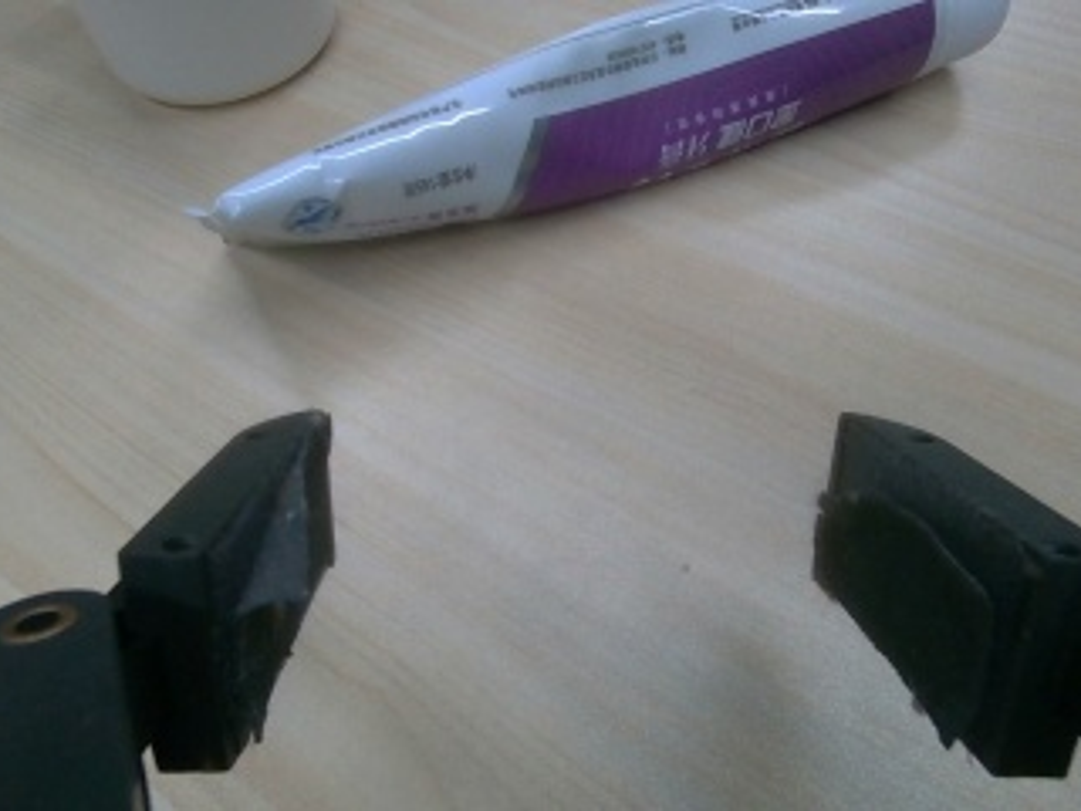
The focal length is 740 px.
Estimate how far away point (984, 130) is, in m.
0.183
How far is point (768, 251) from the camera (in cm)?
16.9
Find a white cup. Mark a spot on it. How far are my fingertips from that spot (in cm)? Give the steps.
Where the fingertips would meet: at (566, 448), depth ≈ 11.2 cm
White cup: at (197, 52), depth ≈ 19.6 cm
Ahead = object depth - fingertip depth = 19.6 - 11.2 = 8.4 cm
Right of the fingertips ≈ -9.2 cm
Down from the fingertips ≈ -10.1 cm
Total distance = √(ahead² + right² + down²) = √(8.4² + (-9.2)² + (-10.1)²) = 16.0 cm
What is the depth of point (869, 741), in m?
0.116
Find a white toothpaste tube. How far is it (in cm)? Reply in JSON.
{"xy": [670, 86], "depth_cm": 16.4}
